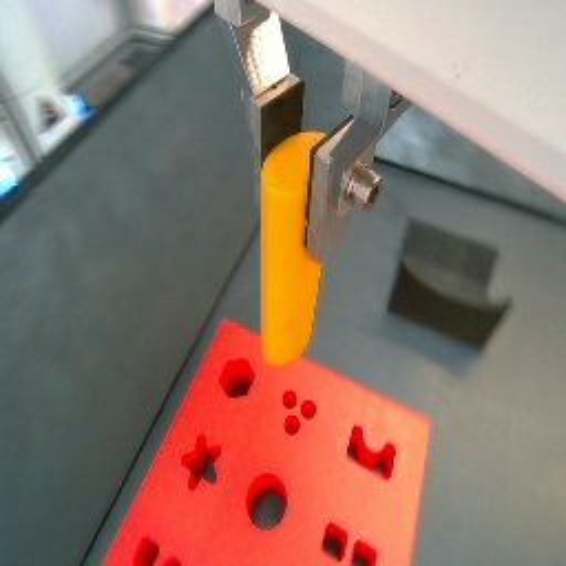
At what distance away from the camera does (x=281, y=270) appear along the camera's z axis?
0.486 feet

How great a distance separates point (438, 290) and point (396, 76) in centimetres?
36.5

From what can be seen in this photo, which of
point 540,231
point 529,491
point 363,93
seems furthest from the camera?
point 540,231

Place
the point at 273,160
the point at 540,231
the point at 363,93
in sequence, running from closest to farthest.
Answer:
the point at 363,93
the point at 273,160
the point at 540,231

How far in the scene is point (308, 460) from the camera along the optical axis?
0.318m

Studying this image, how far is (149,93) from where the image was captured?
42.8 cm

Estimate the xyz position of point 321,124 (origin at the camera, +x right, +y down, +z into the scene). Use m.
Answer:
(0.081, -0.215, 0.617)

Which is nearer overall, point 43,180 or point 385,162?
point 43,180

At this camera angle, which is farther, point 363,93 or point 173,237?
point 173,237

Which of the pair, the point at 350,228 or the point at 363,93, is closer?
the point at 363,93

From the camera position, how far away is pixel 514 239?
0.505 m

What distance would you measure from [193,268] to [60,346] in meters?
0.162

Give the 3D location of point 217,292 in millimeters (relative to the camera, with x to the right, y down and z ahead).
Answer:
(-78, 7, 463)

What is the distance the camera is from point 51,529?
1.018 feet

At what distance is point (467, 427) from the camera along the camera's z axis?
378 millimetres

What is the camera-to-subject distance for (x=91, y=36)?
2.703ft

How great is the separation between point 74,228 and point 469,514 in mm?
452

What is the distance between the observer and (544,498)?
34.3 cm

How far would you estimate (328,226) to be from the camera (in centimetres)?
12.0

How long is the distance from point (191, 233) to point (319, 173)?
35.9 centimetres

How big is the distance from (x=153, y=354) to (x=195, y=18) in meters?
0.366

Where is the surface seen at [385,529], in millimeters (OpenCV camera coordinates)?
(92, 154, 289)

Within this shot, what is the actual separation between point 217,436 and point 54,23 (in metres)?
0.787
